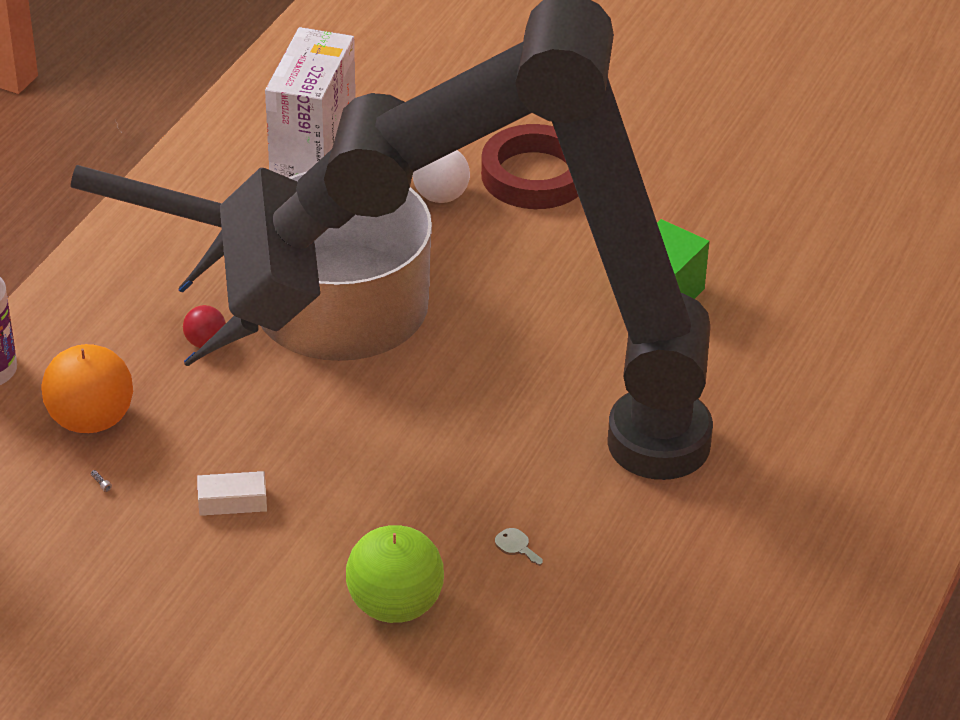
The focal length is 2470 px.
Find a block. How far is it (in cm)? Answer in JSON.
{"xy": [232, 493], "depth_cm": 211.9}
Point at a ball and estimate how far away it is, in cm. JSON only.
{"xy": [443, 178], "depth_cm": 241.1}
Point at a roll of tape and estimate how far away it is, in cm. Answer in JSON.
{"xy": [519, 186], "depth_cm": 243.3}
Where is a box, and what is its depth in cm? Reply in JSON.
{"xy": [308, 99], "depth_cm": 232.0}
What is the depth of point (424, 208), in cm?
229.3
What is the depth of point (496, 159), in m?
2.465
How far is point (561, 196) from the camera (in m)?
2.442
